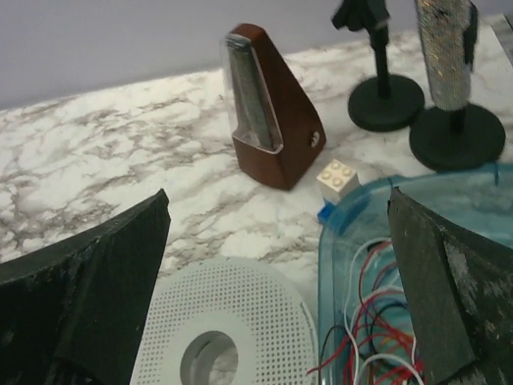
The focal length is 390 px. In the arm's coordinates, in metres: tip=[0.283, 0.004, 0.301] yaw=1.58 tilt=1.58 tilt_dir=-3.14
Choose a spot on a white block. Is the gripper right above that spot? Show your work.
White block: at (337, 179)
Spot straight below the gripper: (354, 348)
Offset right in the image ≈ 0.002 m
Offset up in the image ≈ 0.161 m
Image right, in the arm's axes = (cos(yaw), sin(yaw)) = (cos(1.58), sin(1.58)) = (-0.009, 1.000)
Image up, in the arm's axes = (-sin(yaw), cos(yaw)) = (-1.000, -0.009)
Move = offset right · image right + offset up · image up = 0.002 · (-0.009, 1.000) + 0.161 · (-1.000, -0.009) = (-0.161, 0.001) m
Goal = tip + move = (0.283, 0.004) + (-0.161, 0.001) = (0.122, 0.005) m
Length of the move = √((-0.161)² + 0.001²) = 0.161 m
Lined up (within 0.02 m)? 0.161 ≥ 0.02, so no
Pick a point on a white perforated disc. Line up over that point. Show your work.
White perforated disc: at (219, 302)
Spot straight below the gripper: (354, 348)
Offset right in the image ≈ -0.124 m
Offset up in the image ≈ 0.050 m
Image right, in the arm's axes = (cos(yaw), sin(yaw)) = (cos(1.58), sin(1.58)) = (-0.009, 1.000)
Image up, in the arm's axes = (-sin(yaw), cos(yaw)) = (-1.000, -0.009)
Move = offset right · image right + offset up · image up = -0.124 · (-0.009, 1.000) + 0.050 · (-1.000, -0.009) = (-0.049, -0.124) m
Goal = tip + move = (0.283, 0.004) + (-0.049, -0.124) = (0.234, -0.120) m
Length of the move = √((-0.049)² + (-0.124)²) = 0.133 m
Lined up before moving (within 0.02 m)? 0.133 ≥ 0.02, so no
